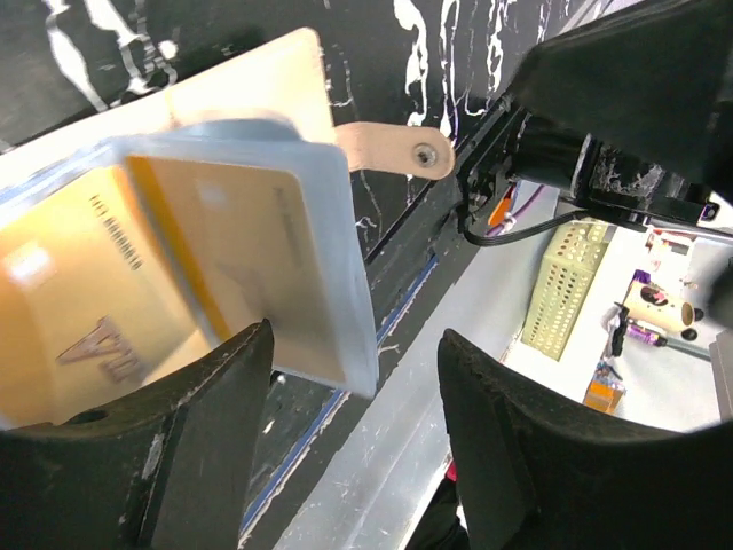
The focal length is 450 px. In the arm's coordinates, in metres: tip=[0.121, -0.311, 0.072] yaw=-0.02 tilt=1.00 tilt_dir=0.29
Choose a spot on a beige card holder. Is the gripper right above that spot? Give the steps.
Beige card holder: pixel (276, 80)
Spot straight below the gripper: (353, 335)
Error right in the image ≈ 0.026 m (as if seen from straight overhead; perspective puts the point's pixel left of the landing spot)
Error up in the image ≈ 0.070 m
Image right, in the arm's axes = (cos(yaw), sin(yaw)) = (cos(-0.02), sin(-0.02)) = (1.000, -0.020)
Image up, in the arm's axes = (-sin(yaw), cos(yaw)) = (0.020, 1.000)
Move = error right × image right + error up × image up = 0.026 × (1.000, -0.020) + 0.070 × (0.020, 1.000) = (0.027, 0.069) m
Goal = tip + move = (0.121, -0.311) + (0.027, 0.069) = (0.148, -0.242) m
Length of the move = √(0.027² + 0.069²) = 0.074 m
Lined up (within 0.02 m)? 0.074 ≥ 0.02, so no
